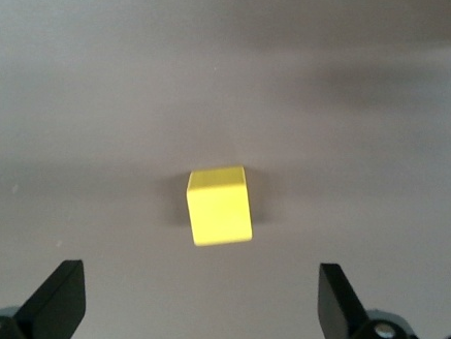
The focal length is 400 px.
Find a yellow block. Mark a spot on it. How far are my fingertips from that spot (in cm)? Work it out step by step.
Where the fingertips would meet: pixel (205, 273), depth ≈ 16.4 cm
Yellow block: pixel (219, 204), depth ≈ 33.0 cm
Ahead = object depth − fingertip depth = 33.0 − 16.4 = 16.6 cm
Right of the fingertips ≈ 0.1 cm
Down from the fingertips ≈ 0.3 cm
Straight-line distance = √(ahead² + right² + down²) = √(16.6² + 0.1² + 0.3²) = 16.6 cm
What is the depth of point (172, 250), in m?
0.394
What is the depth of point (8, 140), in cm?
36.4
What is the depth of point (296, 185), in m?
0.381
